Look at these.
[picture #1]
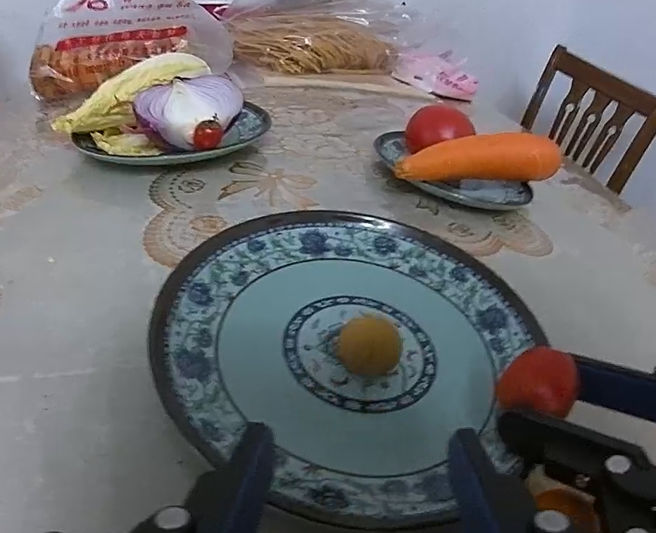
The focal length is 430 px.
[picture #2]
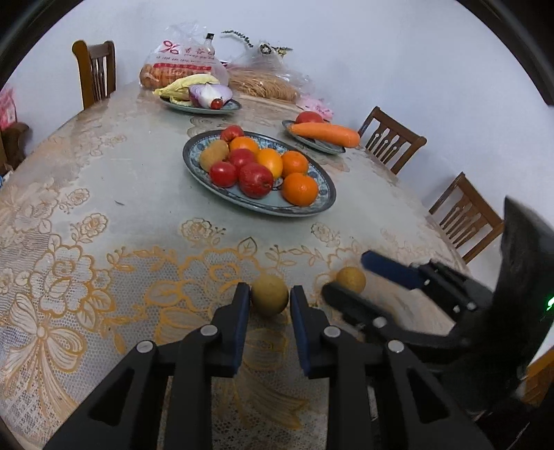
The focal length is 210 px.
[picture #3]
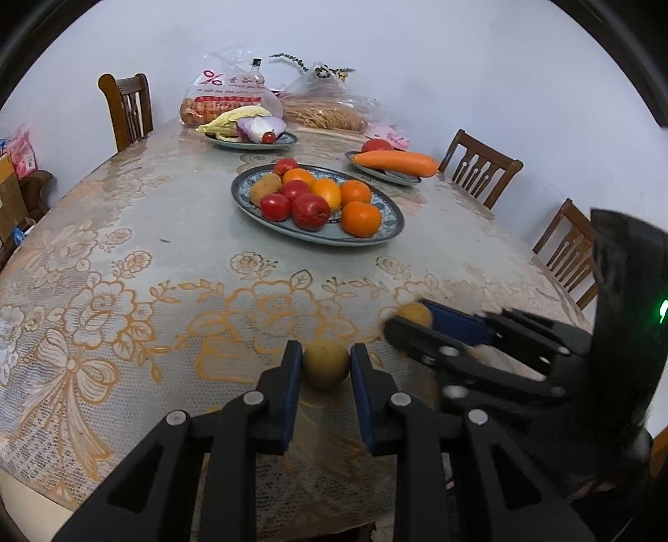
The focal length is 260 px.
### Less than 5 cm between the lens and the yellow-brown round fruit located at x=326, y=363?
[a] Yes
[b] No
b

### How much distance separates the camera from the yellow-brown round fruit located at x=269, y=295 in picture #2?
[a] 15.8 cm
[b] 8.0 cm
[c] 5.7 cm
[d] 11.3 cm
d

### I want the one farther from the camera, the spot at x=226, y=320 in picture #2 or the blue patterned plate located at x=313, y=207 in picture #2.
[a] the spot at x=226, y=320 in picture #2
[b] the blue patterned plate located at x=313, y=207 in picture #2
b

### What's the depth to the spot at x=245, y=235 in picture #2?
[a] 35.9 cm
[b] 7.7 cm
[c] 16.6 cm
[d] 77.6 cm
c

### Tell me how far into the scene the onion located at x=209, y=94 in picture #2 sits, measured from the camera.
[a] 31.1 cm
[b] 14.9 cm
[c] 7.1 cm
a

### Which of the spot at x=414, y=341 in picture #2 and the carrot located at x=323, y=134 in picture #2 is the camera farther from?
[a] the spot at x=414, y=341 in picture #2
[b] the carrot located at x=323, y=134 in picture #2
b

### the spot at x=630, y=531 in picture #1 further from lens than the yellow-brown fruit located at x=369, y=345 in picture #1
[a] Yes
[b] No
b

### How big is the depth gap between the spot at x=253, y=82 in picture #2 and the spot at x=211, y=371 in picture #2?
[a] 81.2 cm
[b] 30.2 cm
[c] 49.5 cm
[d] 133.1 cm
c

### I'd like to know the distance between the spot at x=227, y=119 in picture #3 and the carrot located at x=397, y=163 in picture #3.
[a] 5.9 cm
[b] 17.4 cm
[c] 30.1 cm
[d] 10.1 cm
c

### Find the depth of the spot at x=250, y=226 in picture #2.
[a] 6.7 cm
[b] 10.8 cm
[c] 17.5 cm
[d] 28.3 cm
c

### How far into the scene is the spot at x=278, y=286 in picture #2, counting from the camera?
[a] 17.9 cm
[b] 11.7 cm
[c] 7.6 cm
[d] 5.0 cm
b

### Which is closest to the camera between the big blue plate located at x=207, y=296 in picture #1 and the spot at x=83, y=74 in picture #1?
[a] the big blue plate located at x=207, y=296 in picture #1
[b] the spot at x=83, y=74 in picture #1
a

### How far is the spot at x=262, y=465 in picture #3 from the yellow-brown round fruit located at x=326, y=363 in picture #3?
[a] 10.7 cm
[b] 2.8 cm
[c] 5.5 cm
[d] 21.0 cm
c

